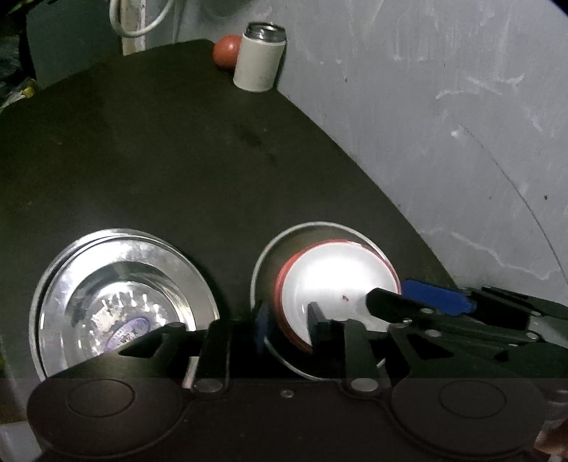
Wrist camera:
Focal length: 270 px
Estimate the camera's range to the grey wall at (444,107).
0.214 metres.

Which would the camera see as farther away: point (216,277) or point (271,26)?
Point (271,26).

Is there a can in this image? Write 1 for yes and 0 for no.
1

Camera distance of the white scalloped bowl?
Not in frame.

